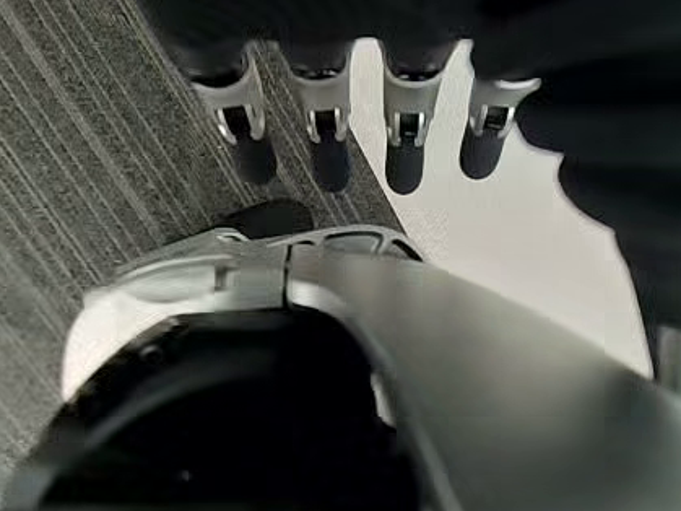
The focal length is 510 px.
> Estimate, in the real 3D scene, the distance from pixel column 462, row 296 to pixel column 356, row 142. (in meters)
Around 0.604 meters
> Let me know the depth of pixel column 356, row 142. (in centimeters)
Around 67.7 centimeters
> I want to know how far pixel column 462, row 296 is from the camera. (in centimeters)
Around 9.2 centimeters
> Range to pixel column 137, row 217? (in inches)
Around 24.7 inches
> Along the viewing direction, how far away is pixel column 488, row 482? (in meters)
Around 0.056 meters
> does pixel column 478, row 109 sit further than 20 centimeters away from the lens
No
